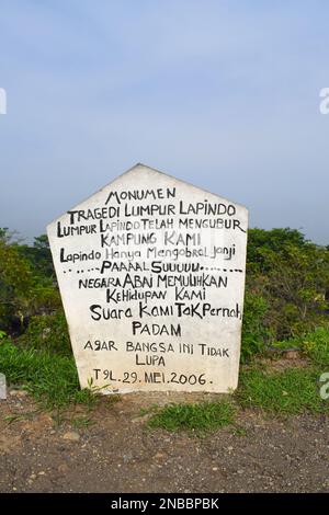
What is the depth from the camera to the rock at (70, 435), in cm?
357.0
